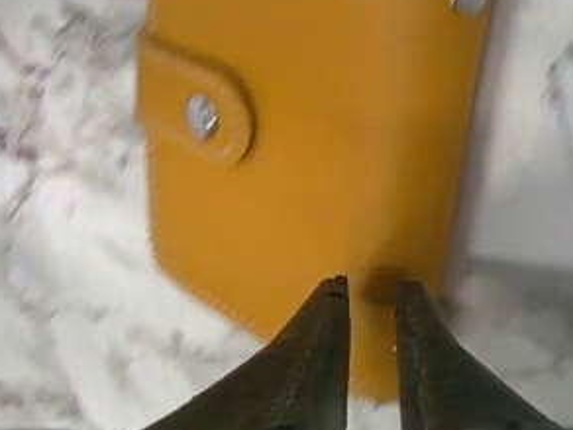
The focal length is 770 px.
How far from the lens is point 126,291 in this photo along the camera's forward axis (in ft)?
0.799

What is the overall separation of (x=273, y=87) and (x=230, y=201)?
0.031m

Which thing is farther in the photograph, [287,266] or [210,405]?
[287,266]

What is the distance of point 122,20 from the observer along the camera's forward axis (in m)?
0.207

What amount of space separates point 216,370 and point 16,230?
3.78 inches

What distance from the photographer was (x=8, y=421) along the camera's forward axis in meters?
0.329

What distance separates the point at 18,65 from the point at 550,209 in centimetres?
17.3

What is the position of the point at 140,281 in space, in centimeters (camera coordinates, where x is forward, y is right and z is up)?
(23.7, -4.2, -2.0)

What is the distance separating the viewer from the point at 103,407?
27.5cm

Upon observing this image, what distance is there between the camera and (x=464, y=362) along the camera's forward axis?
3.89 inches

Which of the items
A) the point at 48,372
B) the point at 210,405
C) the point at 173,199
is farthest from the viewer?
the point at 48,372

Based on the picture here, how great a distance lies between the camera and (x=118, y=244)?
239 millimetres

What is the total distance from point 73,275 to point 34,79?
6.4cm

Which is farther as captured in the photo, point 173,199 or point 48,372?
point 48,372

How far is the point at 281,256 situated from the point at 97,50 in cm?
8.8

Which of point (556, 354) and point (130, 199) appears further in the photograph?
point (130, 199)

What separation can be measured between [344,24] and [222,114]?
0.121 feet

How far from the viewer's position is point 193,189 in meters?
0.184

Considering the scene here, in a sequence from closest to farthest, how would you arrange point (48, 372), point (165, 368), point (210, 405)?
point (210, 405) < point (165, 368) < point (48, 372)

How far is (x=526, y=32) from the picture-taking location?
134 mm

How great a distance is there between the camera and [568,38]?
0.129 meters

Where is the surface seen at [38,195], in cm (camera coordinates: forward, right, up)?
(26.1, -7.8, 0.6)

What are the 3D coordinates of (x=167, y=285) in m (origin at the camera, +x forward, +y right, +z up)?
(0.229, -0.033, -0.020)
